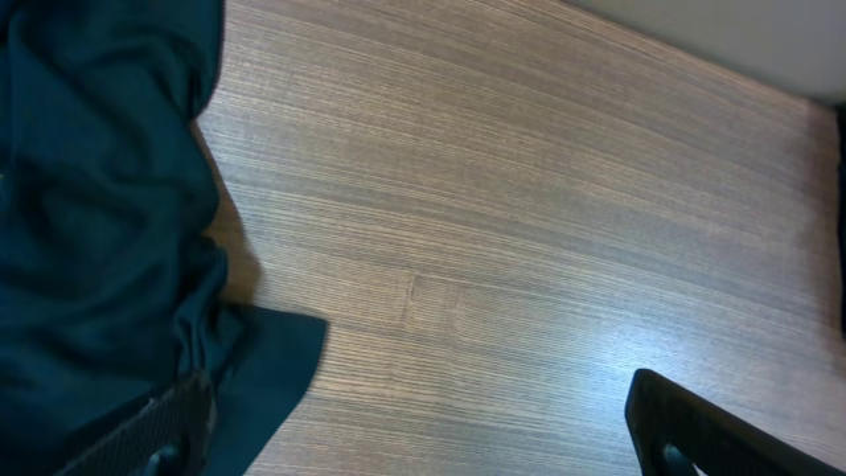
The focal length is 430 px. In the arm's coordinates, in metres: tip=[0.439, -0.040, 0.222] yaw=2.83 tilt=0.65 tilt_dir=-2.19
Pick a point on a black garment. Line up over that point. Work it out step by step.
Black garment: pixel (115, 321)
Spot straight below the gripper: (350, 331)
Error right in the image ≈ -0.136 m
Error up in the image ≈ 0.008 m
Image right, in the arm's axes = (cos(yaw), sin(yaw)) = (cos(2.83), sin(2.83)) = (-0.952, 0.307)
Image up, in the arm's axes = (-sin(yaw), cos(yaw)) = (-0.307, -0.952)
Move = error right × image right + error up × image up = -0.136 × (-0.952, 0.307) + 0.008 × (-0.307, -0.952) = (0.127, -0.049) m
New position = tip + move = (0.439, -0.040) + (0.127, -0.049) = (0.566, -0.089) m
Distance to move = √(0.127² + (-0.049)²) = 0.136 m
Lined up before moving (within 0.02 m)? 0.136 ≥ 0.02, so no
